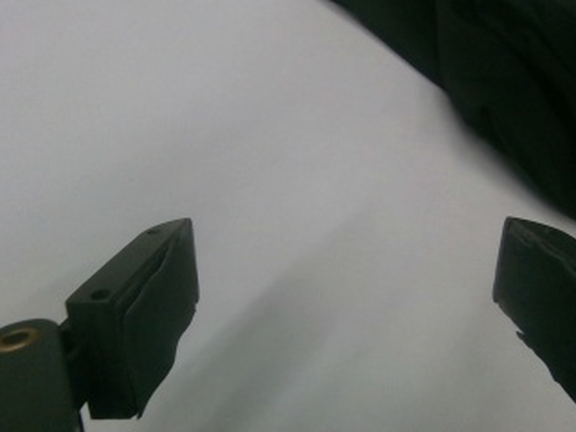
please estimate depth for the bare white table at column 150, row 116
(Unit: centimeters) about 19.0 cm
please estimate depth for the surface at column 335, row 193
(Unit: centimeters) about 17.6 cm
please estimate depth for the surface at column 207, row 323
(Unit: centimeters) about 13.9 cm
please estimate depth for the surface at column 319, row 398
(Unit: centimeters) about 12.9 cm
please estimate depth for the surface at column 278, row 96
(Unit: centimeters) about 20.7 cm
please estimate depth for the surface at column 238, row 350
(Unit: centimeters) about 13.5 cm
